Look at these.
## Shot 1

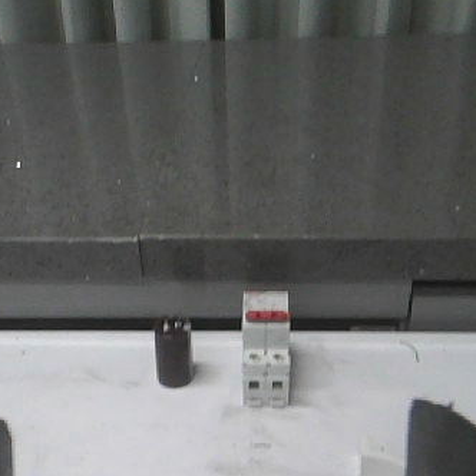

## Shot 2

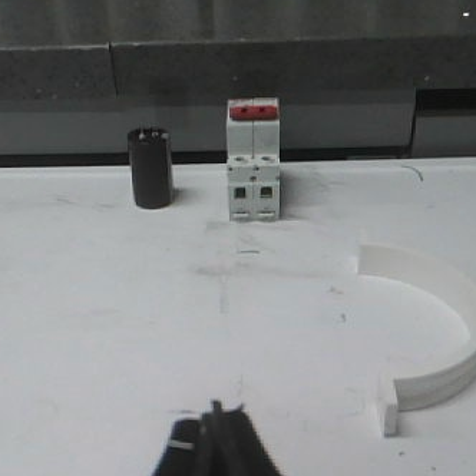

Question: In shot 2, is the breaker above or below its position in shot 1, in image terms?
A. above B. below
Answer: A. above

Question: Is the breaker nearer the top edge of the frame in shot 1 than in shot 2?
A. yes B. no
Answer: B. no

